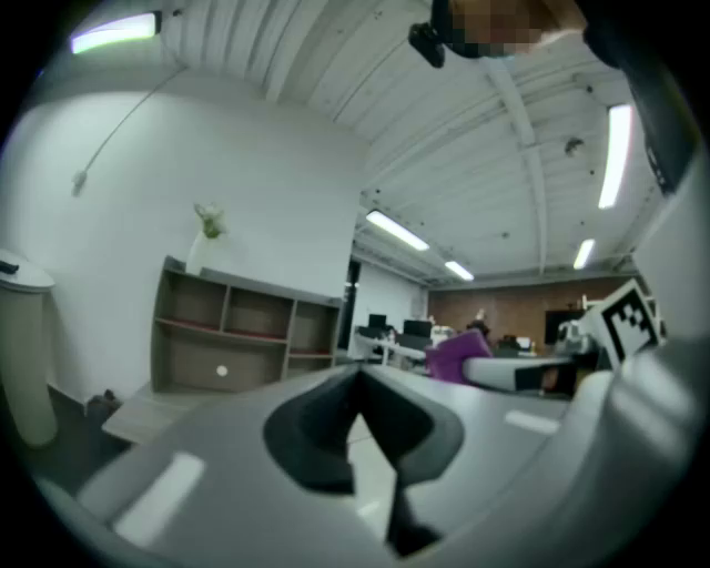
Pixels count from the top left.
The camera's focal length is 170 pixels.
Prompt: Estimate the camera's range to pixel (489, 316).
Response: 3.860 metres or so.

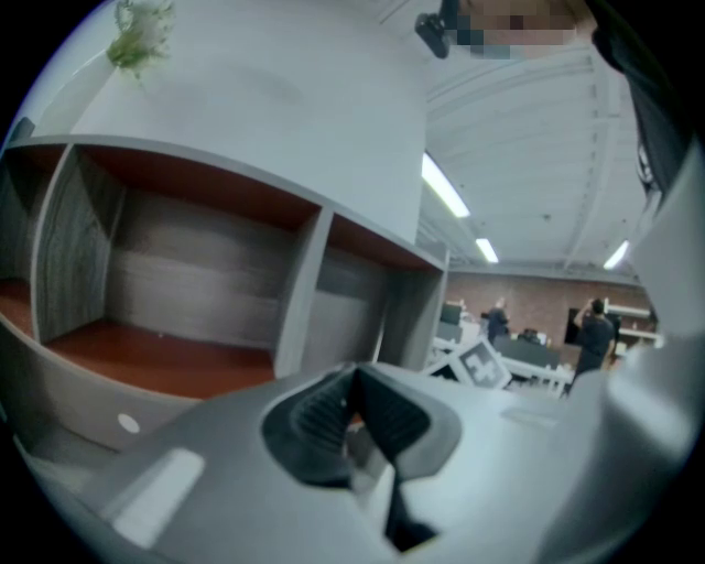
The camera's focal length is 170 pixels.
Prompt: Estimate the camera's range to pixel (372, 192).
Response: 0.365 metres or so.

